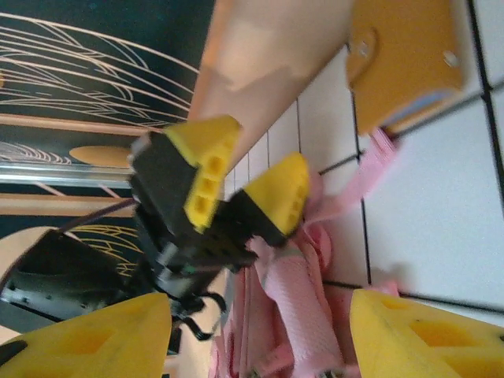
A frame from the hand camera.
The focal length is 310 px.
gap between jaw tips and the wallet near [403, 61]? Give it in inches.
6.2 inches
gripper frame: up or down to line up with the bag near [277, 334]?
Down
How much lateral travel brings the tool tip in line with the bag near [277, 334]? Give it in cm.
Right 1.9 centimeters
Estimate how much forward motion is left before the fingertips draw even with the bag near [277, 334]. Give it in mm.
107 millimeters
